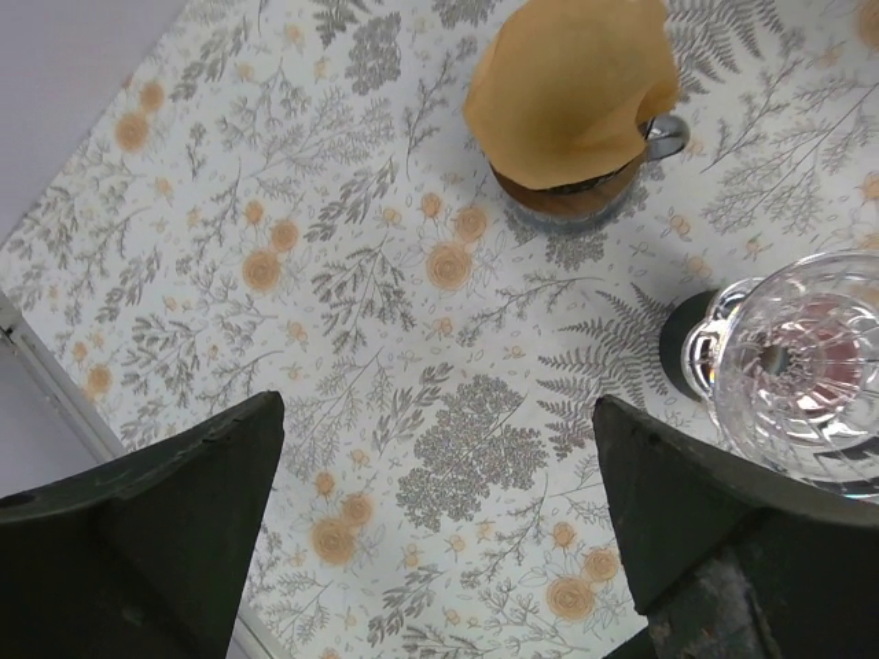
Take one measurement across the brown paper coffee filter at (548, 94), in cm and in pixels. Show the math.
Actual size ≈ 10.3 cm
Edge pixels: (469, 94), (676, 94)
Apparent size = 676 - 469 = 207 px
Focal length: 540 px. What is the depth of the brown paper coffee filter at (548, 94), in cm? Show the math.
Distance = focal length · actual size / apparent size = 540 · 10.3 / 207 = 26.9 cm
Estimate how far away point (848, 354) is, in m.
0.264
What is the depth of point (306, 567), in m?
0.513
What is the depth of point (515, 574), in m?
0.466
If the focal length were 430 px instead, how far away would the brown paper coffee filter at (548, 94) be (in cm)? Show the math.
Distance = focal length · actual size / apparent size = 430 · 10.3 / 207 = 21.4 cm
